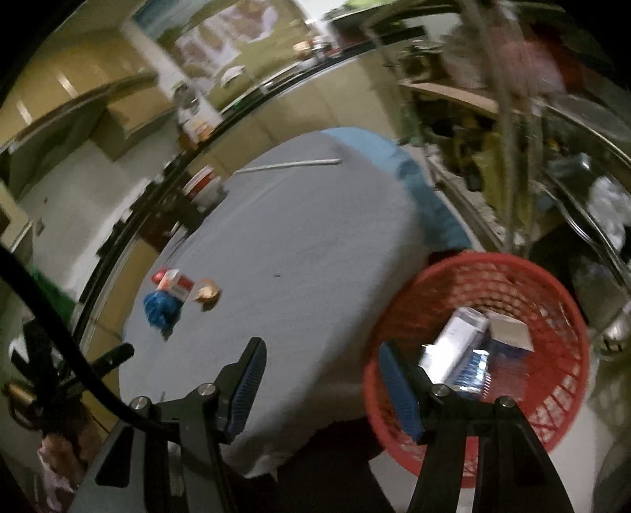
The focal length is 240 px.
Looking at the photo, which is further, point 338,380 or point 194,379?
point 194,379

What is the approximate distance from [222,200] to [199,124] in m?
1.722

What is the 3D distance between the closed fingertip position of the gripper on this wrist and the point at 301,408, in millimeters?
109

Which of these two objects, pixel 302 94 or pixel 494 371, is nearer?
pixel 494 371

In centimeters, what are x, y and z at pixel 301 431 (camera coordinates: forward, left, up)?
(21.1, 1.9, -15.7)

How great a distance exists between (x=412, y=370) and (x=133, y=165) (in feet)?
7.135

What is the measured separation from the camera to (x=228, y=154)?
1.486 m

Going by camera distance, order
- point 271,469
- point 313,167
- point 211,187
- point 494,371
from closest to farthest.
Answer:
point 271,469 → point 494,371 → point 313,167 → point 211,187

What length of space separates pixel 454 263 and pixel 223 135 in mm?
1697

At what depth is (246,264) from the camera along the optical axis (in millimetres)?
364

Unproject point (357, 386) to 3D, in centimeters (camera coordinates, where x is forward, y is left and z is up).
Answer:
(22.5, -3.9, -11.0)

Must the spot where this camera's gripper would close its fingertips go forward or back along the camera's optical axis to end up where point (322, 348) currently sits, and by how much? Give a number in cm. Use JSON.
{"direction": "forward", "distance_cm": 8.0}

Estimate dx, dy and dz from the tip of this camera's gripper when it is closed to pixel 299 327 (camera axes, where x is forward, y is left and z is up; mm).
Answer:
(108, 20, -13)

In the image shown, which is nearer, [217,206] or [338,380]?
[338,380]

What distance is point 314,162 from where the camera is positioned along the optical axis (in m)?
0.457

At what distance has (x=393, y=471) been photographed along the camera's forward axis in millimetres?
531

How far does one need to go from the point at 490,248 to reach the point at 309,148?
0.719 meters

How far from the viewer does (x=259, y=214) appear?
44.6cm

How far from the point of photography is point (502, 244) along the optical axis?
0.552 metres

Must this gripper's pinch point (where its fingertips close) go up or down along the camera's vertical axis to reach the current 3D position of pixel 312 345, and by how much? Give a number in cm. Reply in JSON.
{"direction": "down", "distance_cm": 2.6}

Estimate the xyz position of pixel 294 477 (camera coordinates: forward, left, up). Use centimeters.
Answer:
(21.2, 2.9, -23.6)

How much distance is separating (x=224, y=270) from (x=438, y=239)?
35.7cm

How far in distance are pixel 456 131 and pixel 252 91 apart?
1682 millimetres

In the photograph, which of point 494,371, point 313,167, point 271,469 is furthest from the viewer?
point 313,167

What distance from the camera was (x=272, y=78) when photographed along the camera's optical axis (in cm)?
144.8

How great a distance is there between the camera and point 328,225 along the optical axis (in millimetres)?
309

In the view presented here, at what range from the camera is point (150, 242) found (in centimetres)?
86.8
